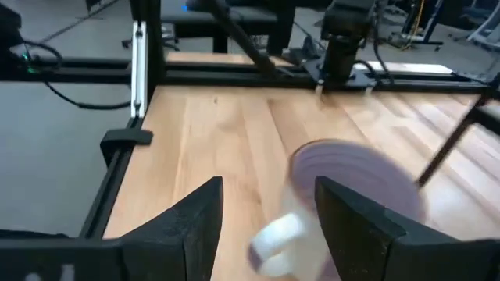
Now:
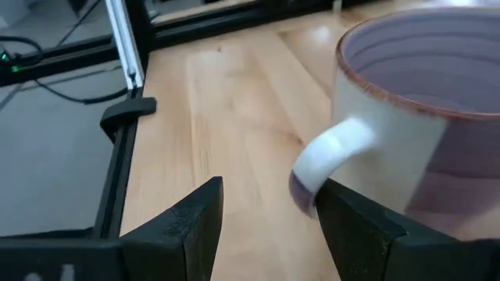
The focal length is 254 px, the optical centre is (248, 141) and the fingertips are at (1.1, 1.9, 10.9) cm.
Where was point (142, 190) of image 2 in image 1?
[125, 211]
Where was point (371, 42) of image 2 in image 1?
[324, 152]
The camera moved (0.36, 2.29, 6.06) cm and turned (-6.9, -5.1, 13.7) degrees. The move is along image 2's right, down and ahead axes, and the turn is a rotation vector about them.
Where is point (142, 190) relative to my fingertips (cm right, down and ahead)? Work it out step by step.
Same point in image 1: (125, 211)
Lens distortion: small
Corrected for the turn = (125, 211) rotated by (6.9, 5.1, -13.7) degrees = (170, 200)
Disparity in x = 170 - 142 = 28 px
Pixels from centre = 170 - 248 = -78 px
Depth = (focal length * move right - pixels from centre * move ahead) / disparity = (254 * 0.36 - (-78) * 6.06) / 28 = (91.44 - (-472.68)) / 28 = 564.12 / 28 = 20.1 cm
Right of the camera = (x - centre x) * depth / focal length = (142 - 248) * 20.1 / 254 = -8.4 cm
Down from the camera = (y - centre y) * depth / focal length = (190 - 141) * 20.1 / 254 = 3.9 cm
Offset = (right, down, depth) - fingertips = (-8.4, 3.9, 20.1) - (1.1, 1.9, 10.9) = (-9.5, 2.0, 9.2) cm
If I closed now, would that point be between the fingertips? no
